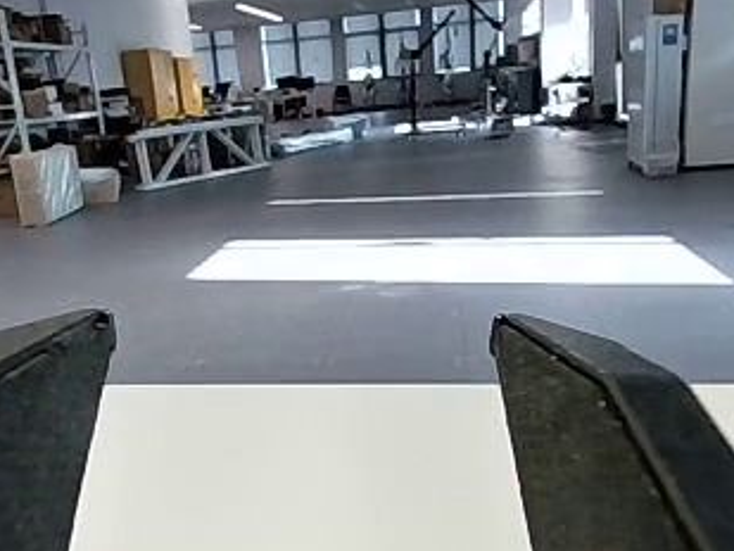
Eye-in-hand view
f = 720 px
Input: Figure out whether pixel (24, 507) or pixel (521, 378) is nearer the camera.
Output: pixel (24, 507)
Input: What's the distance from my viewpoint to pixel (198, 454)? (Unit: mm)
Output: approx. 443mm
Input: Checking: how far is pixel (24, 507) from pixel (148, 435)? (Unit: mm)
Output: approx. 423mm
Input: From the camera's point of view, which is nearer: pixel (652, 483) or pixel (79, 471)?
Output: pixel (652, 483)
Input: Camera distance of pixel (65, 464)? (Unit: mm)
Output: approx. 82mm
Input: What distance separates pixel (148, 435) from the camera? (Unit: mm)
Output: approx. 471mm
